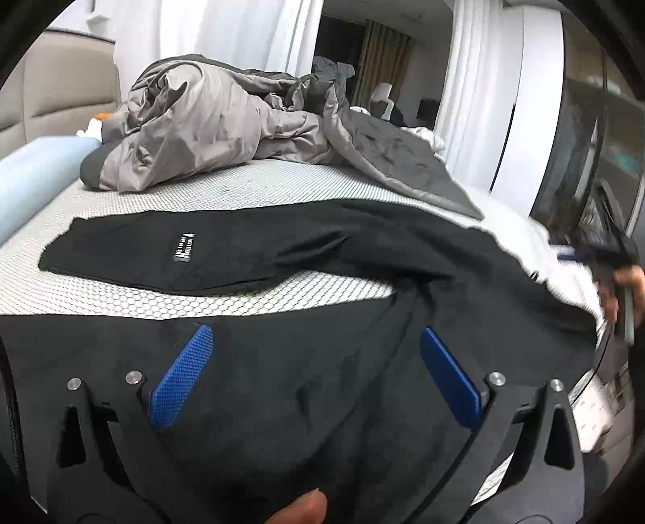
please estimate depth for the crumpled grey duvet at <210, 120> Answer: 0.435 meters.
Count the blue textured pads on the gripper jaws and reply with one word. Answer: Two
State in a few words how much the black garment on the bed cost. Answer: Can't tell from the photo.
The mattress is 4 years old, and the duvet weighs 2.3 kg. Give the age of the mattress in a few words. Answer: 4 years old
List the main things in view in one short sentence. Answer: A black garment, a crumpled grey duvet, a light blue pillow, a white mattress, a beige headboard, white curtains and black gripper jaws with blue pads are in view.
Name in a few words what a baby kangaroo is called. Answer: A joey
